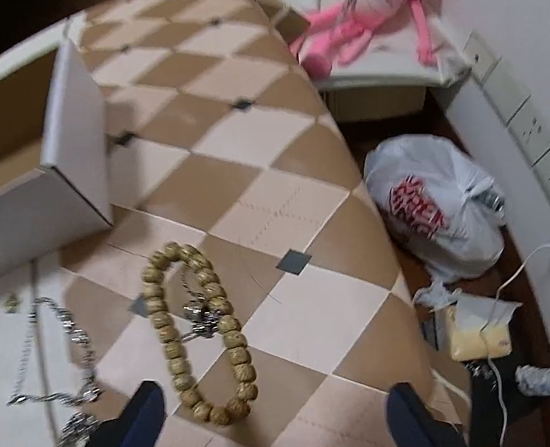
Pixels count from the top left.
Find the distance between the spot at pixel (x=199, y=211) and the camera. (in millimeters) Answer in JSON.
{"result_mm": 198}

In this picture, how far from the camera is the spot at pixel (x=400, y=6) in millimeters? Answer in JSON.
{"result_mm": 593}

Could you figure out which of the spot at pixel (x=495, y=162) and the spot at pixel (x=115, y=154) is farther away? Answer in JSON.
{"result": "spot at pixel (x=495, y=162)"}

what is distance between the spot at pixel (x=370, y=357) and the spot at pixel (x=40, y=159)
(in millimeters) Answer in JSON.
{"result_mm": 261}

Is the gap between the camera and the spot at pixel (x=370, y=357) smaller than 370 millimetres? Answer in JSON.
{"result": true}

quick q: the spot at pixel (x=40, y=159) under 100 millimetres from the cam? Answer in JSON.
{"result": false}

